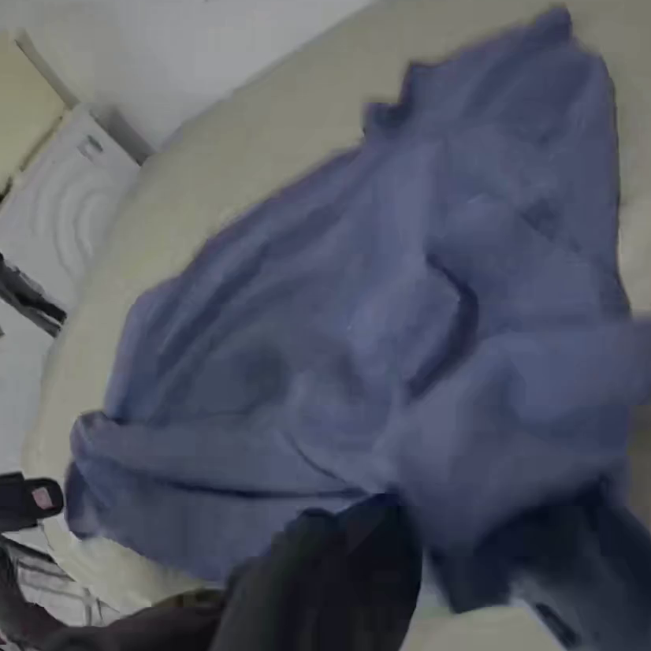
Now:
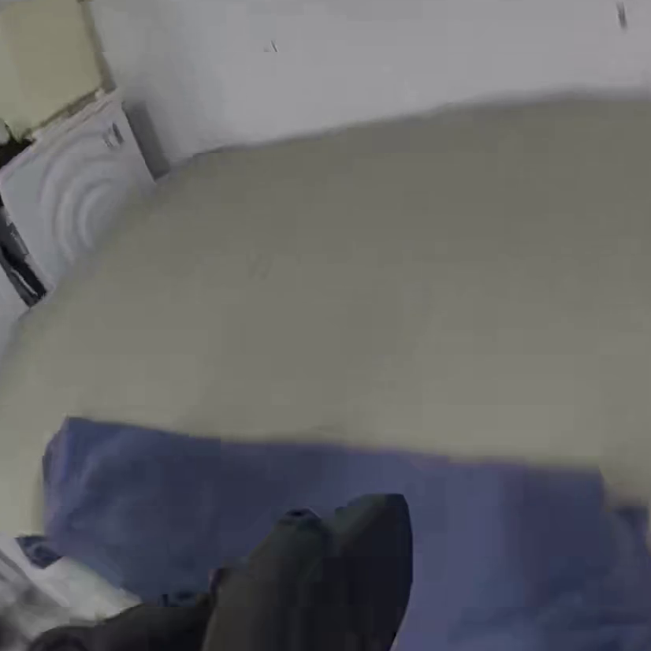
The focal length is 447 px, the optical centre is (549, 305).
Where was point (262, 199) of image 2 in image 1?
[229, 132]
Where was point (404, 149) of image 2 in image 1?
[365, 31]
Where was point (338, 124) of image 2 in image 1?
[304, 44]
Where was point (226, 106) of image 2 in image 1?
[190, 71]
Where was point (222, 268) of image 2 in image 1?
[191, 206]
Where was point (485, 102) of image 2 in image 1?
out of view
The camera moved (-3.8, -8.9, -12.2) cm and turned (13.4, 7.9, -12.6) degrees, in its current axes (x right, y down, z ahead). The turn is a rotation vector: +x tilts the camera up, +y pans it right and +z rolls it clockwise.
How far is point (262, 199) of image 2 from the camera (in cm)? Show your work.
Match in image 1: (229, 132)
Lens distortion: too large to triangulate
Depth ≈ 77.1 cm
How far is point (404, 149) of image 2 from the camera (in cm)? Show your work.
Match in image 1: (365, 31)
Lens distortion: too large to triangulate
Depth ≈ 88.3 cm
